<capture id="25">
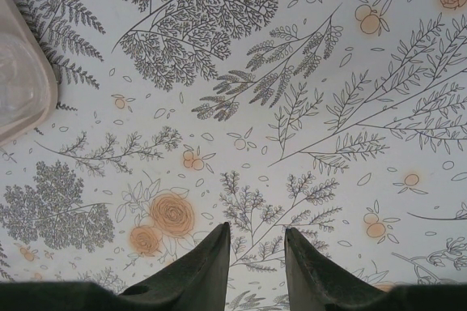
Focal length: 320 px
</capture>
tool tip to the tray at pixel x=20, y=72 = 21.6 centimeters
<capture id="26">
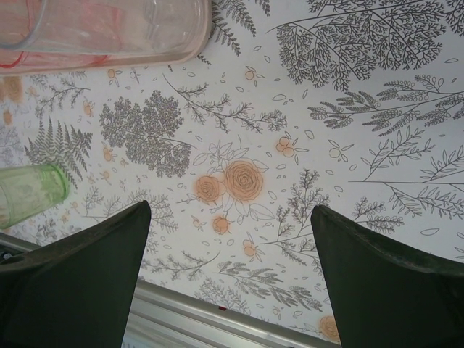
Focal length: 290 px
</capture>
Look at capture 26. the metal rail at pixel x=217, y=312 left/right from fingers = 1.6 centimeters to the left
